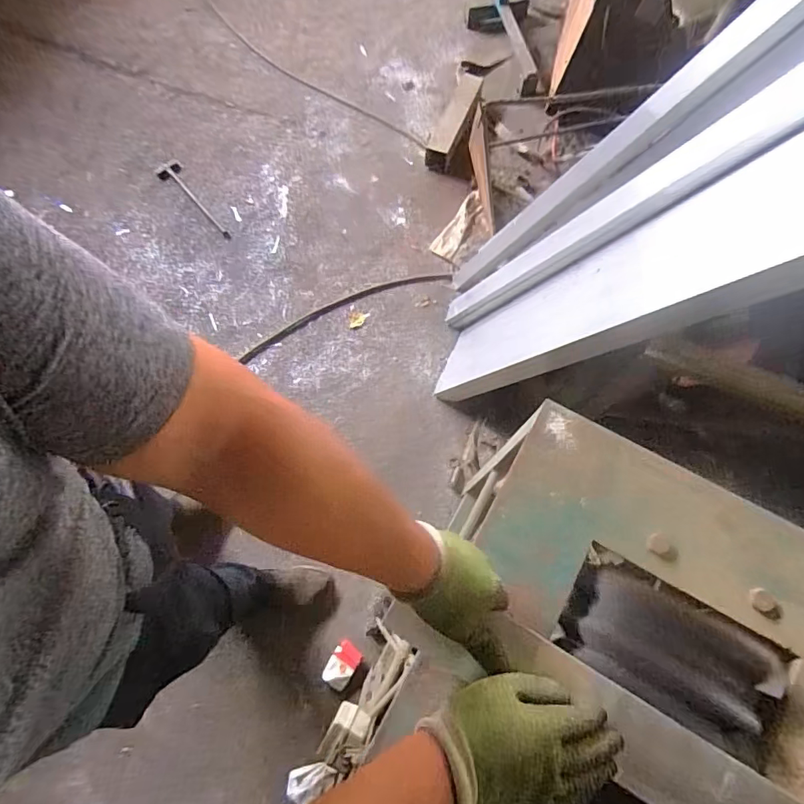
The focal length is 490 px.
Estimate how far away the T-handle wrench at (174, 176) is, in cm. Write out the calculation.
Opposite edges: (157, 169), (231, 236)
Actual span parallel to the image plane ≈ 34.4 cm
Span in pixels = sqrt((231 - 157)^2 + (236 - 169)^2) = 100 px
Distance = focal length * actual span / span in pixels = 490 * 34.4 / 100 = 168.6 cm
